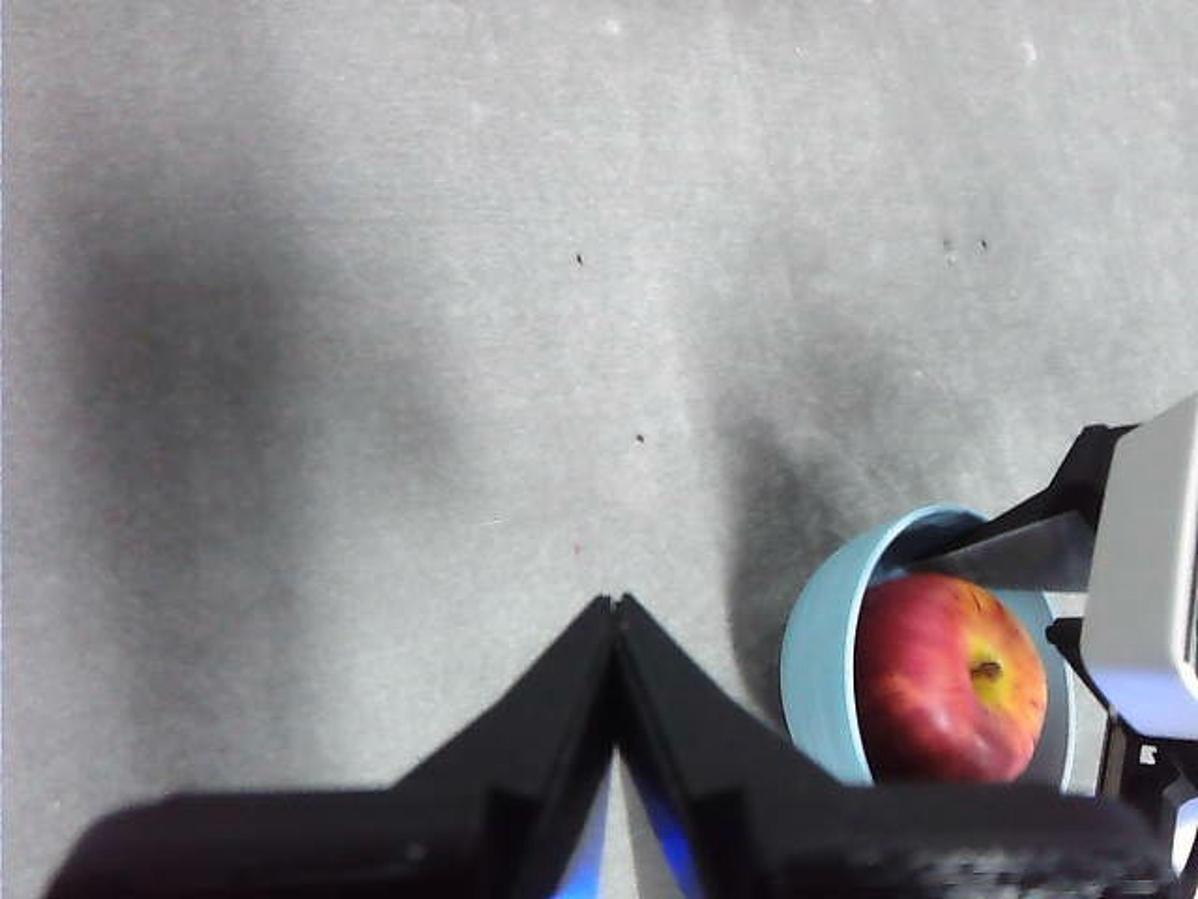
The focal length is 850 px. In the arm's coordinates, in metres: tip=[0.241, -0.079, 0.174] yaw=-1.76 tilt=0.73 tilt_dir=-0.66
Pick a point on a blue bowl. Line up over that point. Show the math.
Blue bowl: pixel (820, 626)
Where the gripper would land: (421, 677)
Error right in the picture ~ 0.115 m
Error up in the picture ~ 0.015 m
Picture right, in the arm's axes = (cos(yaw), sin(yaw)) = (cos(-1.76), sin(-1.76)) = (-0.188, -0.982)
Picture up, in the arm's axes = (-sin(yaw), cos(yaw)) = (0.982, -0.188)
Move = error right * picture right + error up * picture up = 0.115 * (-0.188, -0.982) + 0.015 * (0.982, -0.188) = (-0.007, -0.116) m
Target = tip + move = (0.241, -0.079) + (-0.007, -0.116) = (0.234, -0.195) m
Distance to move = sqrt((-0.007)**2 + (-0.116)**2) = 0.116 m
Already lined up (within 0.02 m)? 0.116 >= 0.02, so no
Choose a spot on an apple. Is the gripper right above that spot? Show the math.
Apple: pixel (949, 692)
Where the gripper would land: (421, 677)
Error right in the picture ~ 0.149 m
Error up in the picture ~ -0.005 m
Picture right, in the arm's axes = (cos(yaw), sin(yaw)) = (cos(-1.76), sin(-1.76)) = (-0.188, -0.982)
Picture up, in the arm's axes = (-sin(yaw), cos(yaw)) = (0.982, -0.188)
Move = error right * picture right + error up * picture up = 0.149 * (-0.188, -0.982) + (-0.005) * (0.982, -0.188) = (-0.033, -0.145) m
Target = tip + move = (0.241, -0.079) + (-0.033, -0.145) = (0.208, -0.224) m
Distance to move = sqrt((-0.033)**2 + (-0.145)**2) = 0.149 m
Lined up (within 0.02 m)? 0.149 >= 0.02, so no
